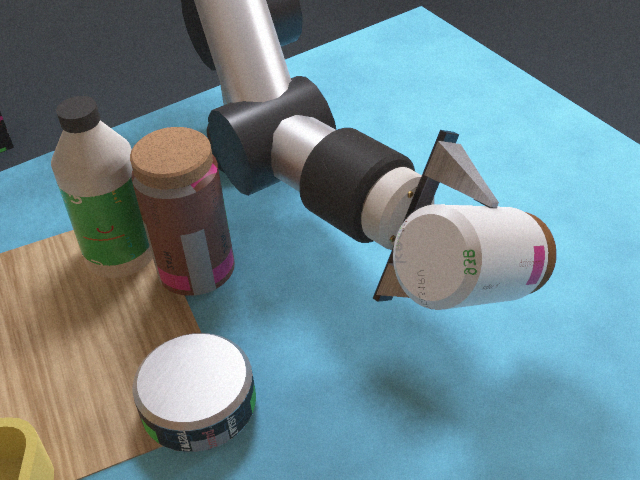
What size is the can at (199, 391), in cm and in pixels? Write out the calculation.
Physical size ≈ 8.2 cm
Edge pixels: (137, 407), (252, 378)
Size in the image = sqrt((252 - 137)^2 + (407 - 378)^2) = 119 px
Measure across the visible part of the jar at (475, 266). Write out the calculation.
Physical size ≈ 6.2 cm
Edge pixels: (475, 206), (475, 305)
Size in the image = 305 - 206 = 99 px
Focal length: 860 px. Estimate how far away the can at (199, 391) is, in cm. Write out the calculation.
Distance = focal length * physical size / size in the image = 860 * 8.2 / 119 = 59.3 cm
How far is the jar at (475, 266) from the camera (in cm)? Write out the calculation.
Distance = focal length * physical size / size in the image = 860 * 6.2 / 99 = 53.9 cm
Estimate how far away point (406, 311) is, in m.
0.686
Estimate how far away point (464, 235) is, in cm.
51.3
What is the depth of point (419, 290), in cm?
53.4
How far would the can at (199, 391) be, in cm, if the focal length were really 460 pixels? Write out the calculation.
Distance = focal length * physical size / size in the image = 460 * 8.2 / 119 = 31.7 cm
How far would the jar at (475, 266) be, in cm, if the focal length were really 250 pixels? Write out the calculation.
Distance = focal length * physical size / size in the image = 250 * 6.2 / 99 = 15.7 cm
